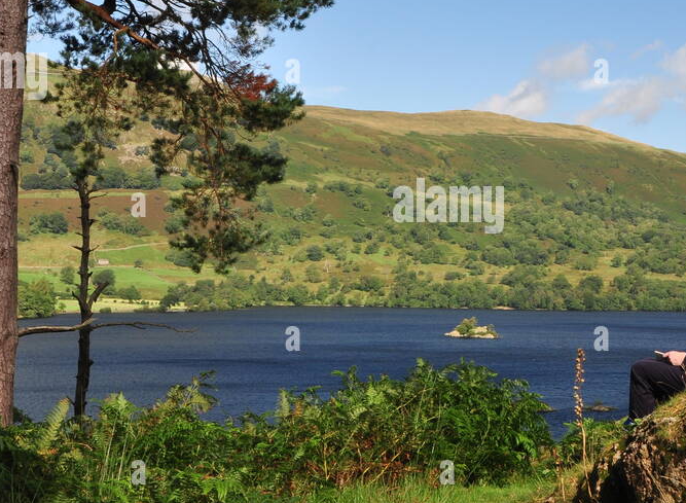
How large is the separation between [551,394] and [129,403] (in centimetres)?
6280

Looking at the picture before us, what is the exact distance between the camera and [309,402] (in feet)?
40.5

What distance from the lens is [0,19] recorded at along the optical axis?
12.4m

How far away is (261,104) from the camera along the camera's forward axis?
15.9 m

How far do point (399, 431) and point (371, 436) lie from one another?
352 mm

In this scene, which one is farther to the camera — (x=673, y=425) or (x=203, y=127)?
(x=203, y=127)

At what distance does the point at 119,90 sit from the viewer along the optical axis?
50.4ft

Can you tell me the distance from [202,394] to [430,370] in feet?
9.91

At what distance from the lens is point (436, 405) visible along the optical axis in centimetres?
1202

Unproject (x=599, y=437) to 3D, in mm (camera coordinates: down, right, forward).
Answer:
(2177, 2987, 10781)

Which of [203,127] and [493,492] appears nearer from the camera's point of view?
[493,492]

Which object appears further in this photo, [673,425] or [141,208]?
[141,208]

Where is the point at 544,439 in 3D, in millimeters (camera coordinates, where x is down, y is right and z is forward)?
(2506, 2680, 12355)

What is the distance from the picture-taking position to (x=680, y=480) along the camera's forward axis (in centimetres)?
702

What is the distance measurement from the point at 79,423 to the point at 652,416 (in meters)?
5.74

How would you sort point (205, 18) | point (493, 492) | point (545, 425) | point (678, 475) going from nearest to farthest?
point (678, 475), point (493, 492), point (545, 425), point (205, 18)

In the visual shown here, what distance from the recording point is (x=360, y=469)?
11061 mm

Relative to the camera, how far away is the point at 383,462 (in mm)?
11188

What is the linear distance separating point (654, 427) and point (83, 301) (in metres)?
15.8

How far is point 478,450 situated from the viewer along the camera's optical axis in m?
11.5

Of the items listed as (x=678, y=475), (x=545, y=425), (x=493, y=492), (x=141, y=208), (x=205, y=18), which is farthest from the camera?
(x=141, y=208)

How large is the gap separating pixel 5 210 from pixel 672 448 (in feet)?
28.8

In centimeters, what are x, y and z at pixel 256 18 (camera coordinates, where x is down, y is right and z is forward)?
(-363, -132, 1494)
